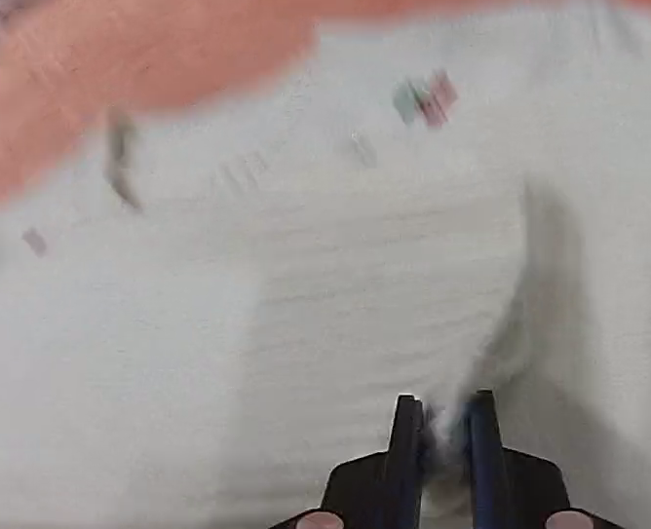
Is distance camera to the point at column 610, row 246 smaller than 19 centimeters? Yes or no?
yes
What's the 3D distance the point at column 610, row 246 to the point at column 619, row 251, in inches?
Looks like 0.1 inches.
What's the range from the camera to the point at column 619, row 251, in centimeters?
Around 13.9 centimeters.
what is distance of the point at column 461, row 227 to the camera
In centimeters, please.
The depth is 16.5 centimeters.
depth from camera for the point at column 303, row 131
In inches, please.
It's 9.2 inches away.
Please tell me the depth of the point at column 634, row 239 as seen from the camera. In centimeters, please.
Its depth is about 13.8 centimeters.
